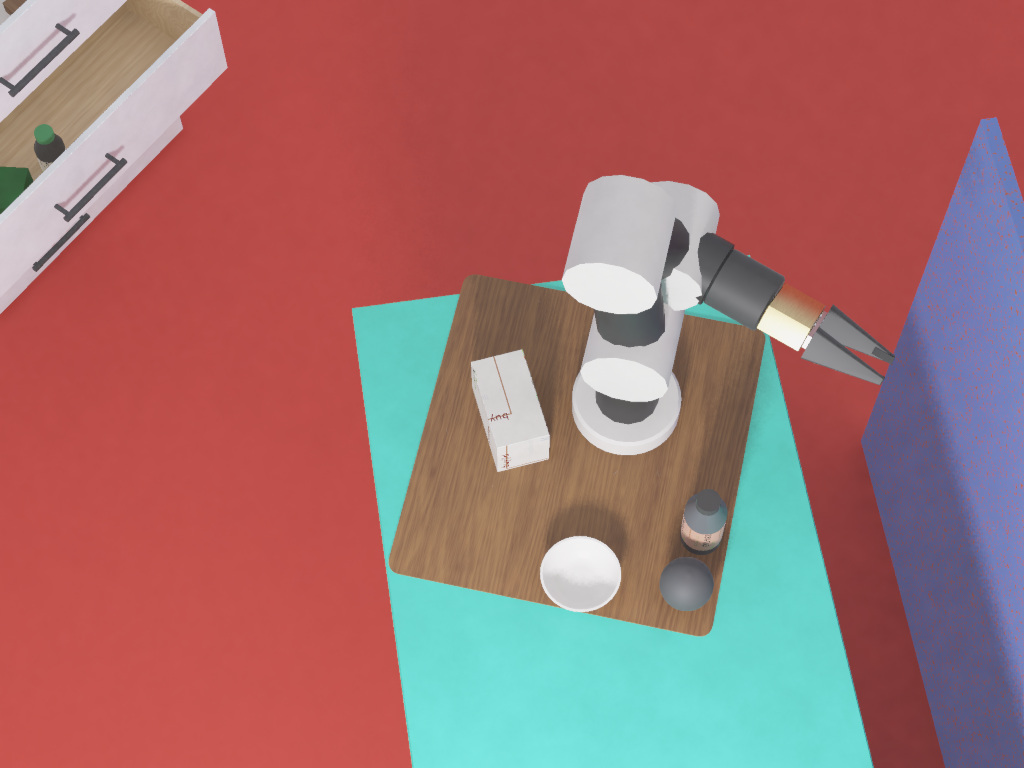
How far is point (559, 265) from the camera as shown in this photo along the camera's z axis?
11.298 feet

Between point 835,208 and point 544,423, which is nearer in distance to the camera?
point 544,423

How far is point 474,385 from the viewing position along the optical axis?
8.216 ft

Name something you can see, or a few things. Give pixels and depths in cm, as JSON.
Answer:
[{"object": "ball", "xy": [686, 584], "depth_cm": 234.6}, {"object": "bowl", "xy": [580, 574], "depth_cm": 241.7}]

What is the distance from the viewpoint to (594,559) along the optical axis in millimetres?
2420

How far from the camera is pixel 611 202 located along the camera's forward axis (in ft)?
7.01

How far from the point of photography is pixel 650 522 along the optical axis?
2.45 metres

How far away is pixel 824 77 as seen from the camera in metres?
3.63

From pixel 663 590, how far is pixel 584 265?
471mm

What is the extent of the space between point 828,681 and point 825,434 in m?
0.98

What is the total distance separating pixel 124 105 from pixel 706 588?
1.28 meters

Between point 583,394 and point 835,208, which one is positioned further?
point 835,208

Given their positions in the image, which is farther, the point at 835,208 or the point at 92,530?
the point at 835,208

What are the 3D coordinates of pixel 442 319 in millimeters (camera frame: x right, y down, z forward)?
(-93, -86, 2589)

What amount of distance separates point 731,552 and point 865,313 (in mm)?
1075

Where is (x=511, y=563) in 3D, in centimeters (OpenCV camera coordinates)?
(-0.1, 22.5, 242.8)

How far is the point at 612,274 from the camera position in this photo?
2.12m

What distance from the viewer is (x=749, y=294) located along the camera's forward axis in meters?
2.27
